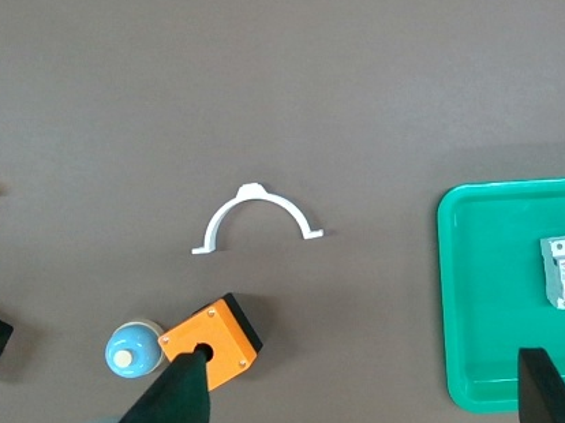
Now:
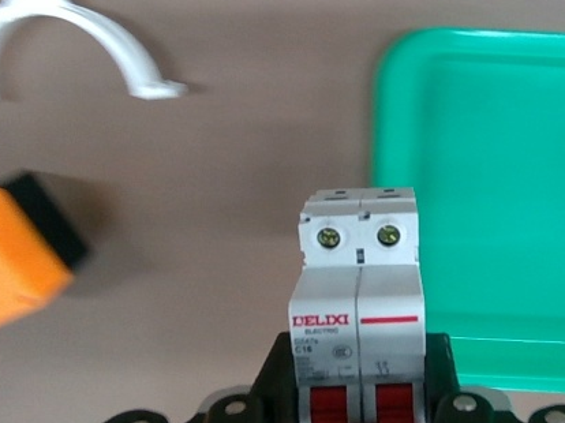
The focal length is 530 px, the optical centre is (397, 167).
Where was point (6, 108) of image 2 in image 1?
[221, 255]
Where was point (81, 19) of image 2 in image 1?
[274, 199]
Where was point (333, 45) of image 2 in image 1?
[407, 201]
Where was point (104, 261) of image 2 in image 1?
[270, 350]
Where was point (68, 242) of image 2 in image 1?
[254, 336]
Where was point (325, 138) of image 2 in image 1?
[406, 254]
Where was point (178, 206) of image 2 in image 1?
[318, 307]
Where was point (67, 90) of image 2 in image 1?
[258, 241]
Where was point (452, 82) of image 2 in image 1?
[474, 213]
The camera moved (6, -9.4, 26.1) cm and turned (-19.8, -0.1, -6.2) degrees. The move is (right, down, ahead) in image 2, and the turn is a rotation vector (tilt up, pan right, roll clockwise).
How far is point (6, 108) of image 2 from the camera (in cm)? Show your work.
In image 1: (221, 255)
Lens distortion: too large to triangulate
Depth: about 35.3 cm
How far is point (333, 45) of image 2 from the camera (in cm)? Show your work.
In image 1: (407, 201)
Lens distortion: small
With the camera's turn undone = (407, 201) rotated by (19.8, 0.1, 6.2) degrees = (415, 15)
Shift in x = 415 - 333 = 82 px
Pixels from centre = 415 - 397 = 18 px
Depth = (focal length * move right - pixels from centre * move ahead) / shift = (530 * 6 - 18 * 26.1) / 82 = (3180 - 469.8) / 82 = 2710.2 / 82 = 33.1 cm
